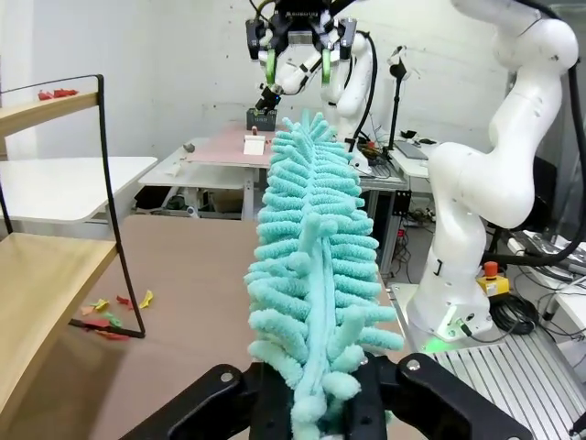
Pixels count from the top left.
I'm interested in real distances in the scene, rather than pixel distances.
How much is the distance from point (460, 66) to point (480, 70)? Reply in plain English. Straight line: 0.29 m.
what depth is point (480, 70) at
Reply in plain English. Around 3.07 m.
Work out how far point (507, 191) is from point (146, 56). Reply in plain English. About 3.04 m apart.
